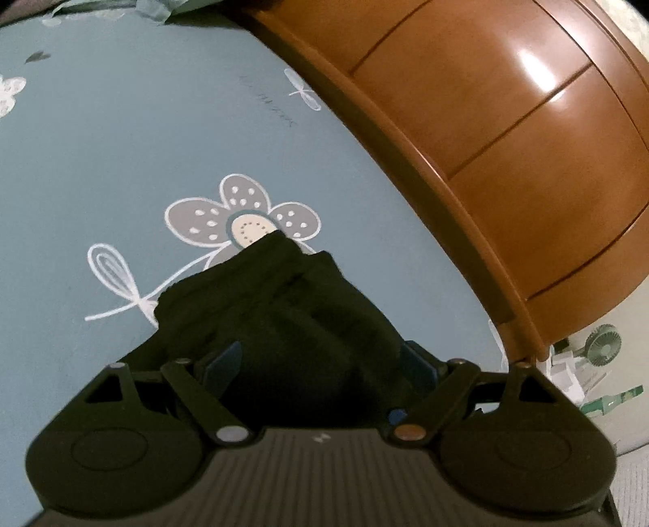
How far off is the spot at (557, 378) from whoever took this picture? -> The spot at (557, 378) sits about 43.3 cm away.
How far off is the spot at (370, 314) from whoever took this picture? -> The spot at (370, 314) sits about 22.8 cm away.
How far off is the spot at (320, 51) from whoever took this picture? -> The spot at (320, 51) sits about 44.2 cm away.
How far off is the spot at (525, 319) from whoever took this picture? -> The spot at (525, 319) sits about 41.6 cm away.
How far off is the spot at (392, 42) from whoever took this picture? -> The spot at (392, 42) sits about 37.7 cm away.
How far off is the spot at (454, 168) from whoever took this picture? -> The spot at (454, 168) sits about 41.7 cm away.
